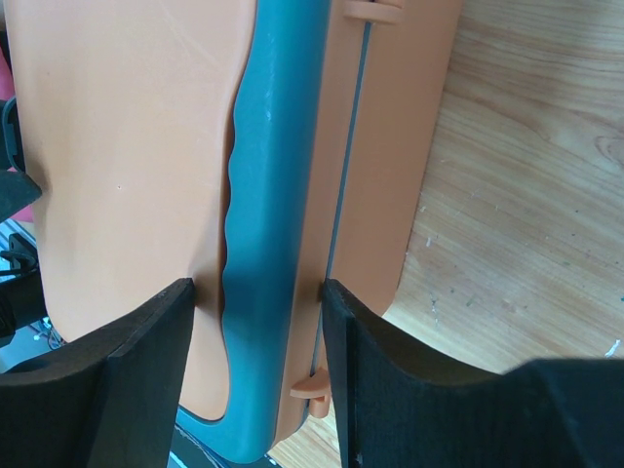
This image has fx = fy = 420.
Q: Let me know the depth of point x=545, y=48.
A: around 20.8 centimeters
Q: Let me know the depth of point x=524, y=281.
A: around 24.2 centimeters
Q: Let me know the depth of point x=209, y=365.
A: around 15.5 centimeters
Q: Let me know the depth of point x=350, y=244.
A: around 16.9 centimeters
Q: Let me know the depth of point x=505, y=70.
A: around 21.8 centimeters
